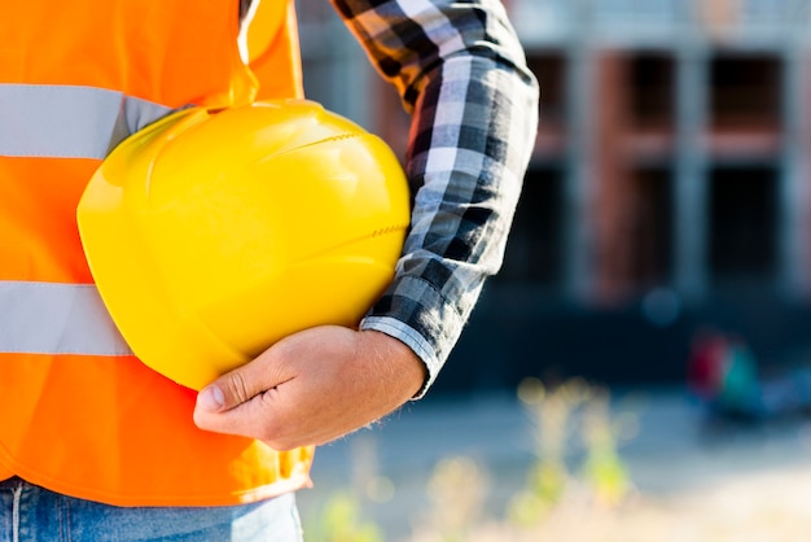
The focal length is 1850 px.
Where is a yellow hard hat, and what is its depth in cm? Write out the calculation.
Location: (241, 232)
Opposite edges: (93, 276), (404, 178)
Span in the image = √((404 - 93)² + (276 - 178)²) = 326 px
True span ≈ 24.0 cm
Depth = focal length · true span / span in the image = 1850 · 24.0 / 326 = 136.2 cm
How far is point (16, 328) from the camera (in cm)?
138.8
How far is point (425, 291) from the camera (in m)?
1.372
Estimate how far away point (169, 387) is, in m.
1.414
